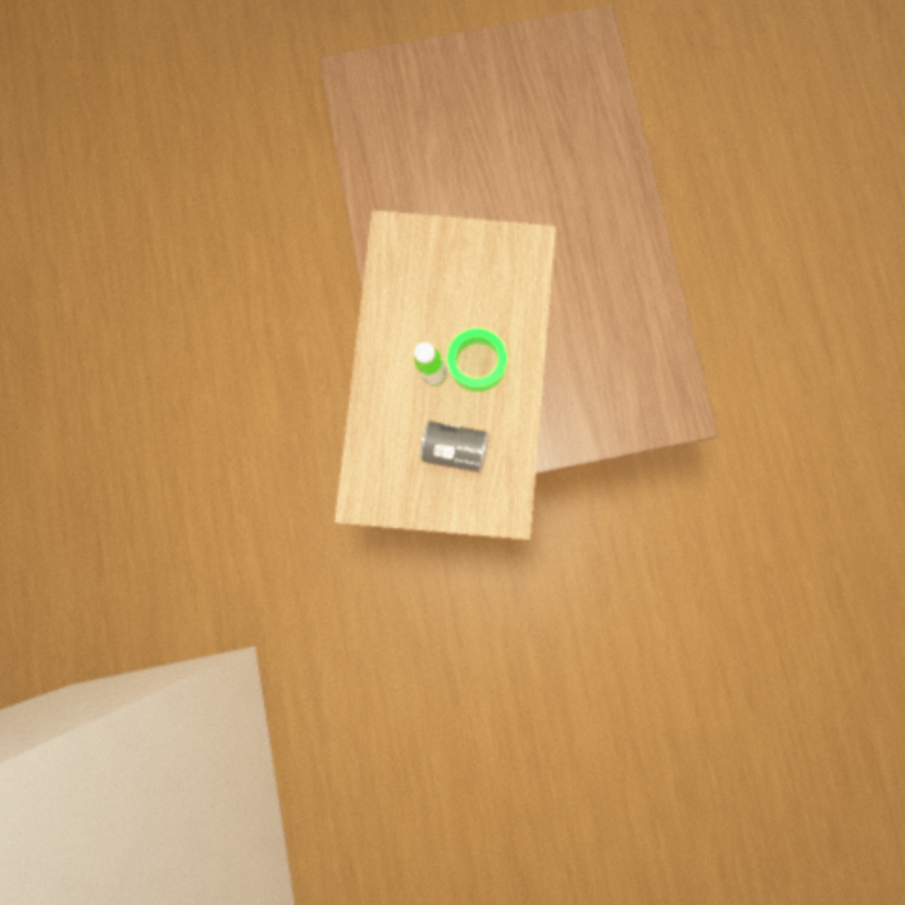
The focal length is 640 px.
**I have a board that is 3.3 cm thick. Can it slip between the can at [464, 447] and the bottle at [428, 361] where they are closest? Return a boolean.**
true

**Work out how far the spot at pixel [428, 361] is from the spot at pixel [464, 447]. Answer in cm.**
15.7

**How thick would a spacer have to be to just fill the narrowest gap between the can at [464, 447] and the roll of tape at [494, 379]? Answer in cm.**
7.1

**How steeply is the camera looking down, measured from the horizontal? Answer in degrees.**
82

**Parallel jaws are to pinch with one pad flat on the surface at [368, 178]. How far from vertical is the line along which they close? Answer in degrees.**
0

